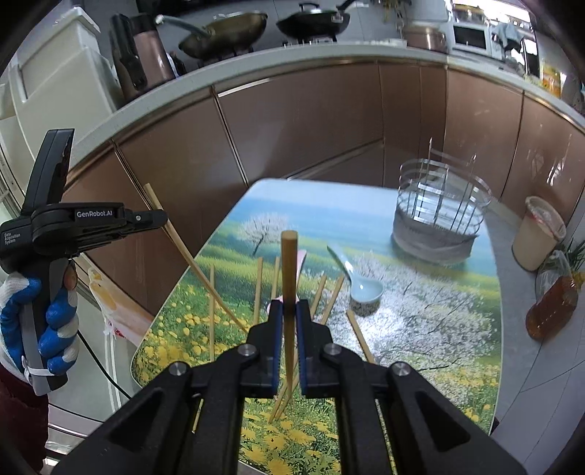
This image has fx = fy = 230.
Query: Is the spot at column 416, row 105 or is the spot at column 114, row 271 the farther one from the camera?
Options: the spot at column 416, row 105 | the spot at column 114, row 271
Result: the spot at column 416, row 105
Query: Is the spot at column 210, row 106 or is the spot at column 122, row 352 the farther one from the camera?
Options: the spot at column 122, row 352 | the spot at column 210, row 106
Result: the spot at column 122, row 352
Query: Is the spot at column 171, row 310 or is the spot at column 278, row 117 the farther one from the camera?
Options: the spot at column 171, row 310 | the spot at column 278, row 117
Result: the spot at column 278, row 117
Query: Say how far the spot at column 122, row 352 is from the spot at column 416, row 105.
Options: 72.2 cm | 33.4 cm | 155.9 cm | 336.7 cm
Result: 155.9 cm
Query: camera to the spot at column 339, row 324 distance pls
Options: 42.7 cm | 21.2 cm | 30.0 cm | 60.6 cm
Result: 30.0 cm
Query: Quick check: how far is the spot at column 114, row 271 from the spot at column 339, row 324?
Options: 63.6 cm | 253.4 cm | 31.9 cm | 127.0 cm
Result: 63.6 cm
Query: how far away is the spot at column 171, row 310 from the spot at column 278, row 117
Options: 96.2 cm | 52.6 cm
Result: 52.6 cm
